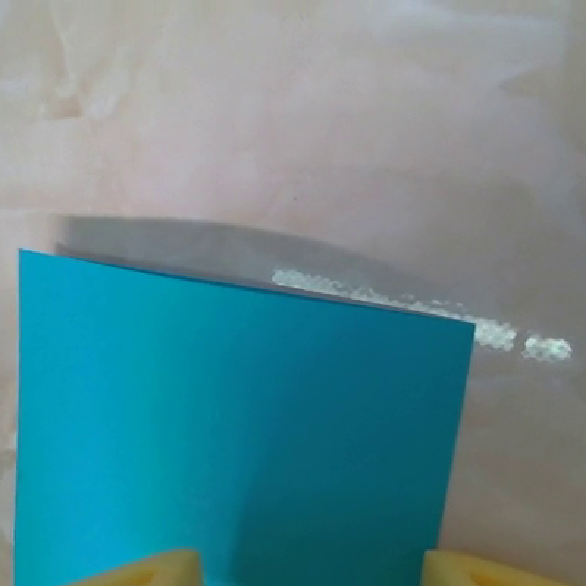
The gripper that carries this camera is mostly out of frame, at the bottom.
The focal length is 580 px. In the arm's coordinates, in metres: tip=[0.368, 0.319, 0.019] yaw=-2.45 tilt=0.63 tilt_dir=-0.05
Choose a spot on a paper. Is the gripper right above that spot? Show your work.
Paper: pixel (269, 432)
Where the gripper would land: (335, 559)
Error right in the image ≈ -0.013 m
Error up in the image ≈ 0.021 m
Image right, in the arm's axes = (cos(yaw), sin(yaw)) = (cos(-2.45), sin(-2.45)) = (-0.770, -0.638)
Image up, in the arm's axes = (-sin(yaw), cos(yaw)) = (0.638, -0.770)
Move = error right × image right + error up × image up = -0.013 × (-0.770, -0.638) + 0.021 × (0.638, -0.770) = (0.023, -0.008) m
New position = tip + move = (0.368, 0.319) + (0.023, -0.008) = (0.391, 0.311) m
Distance to move = √(0.023² + (-0.008)²) = 0.024 m
Lined up (within 0.02 m)? 0.024 ≥ 0.02, so no
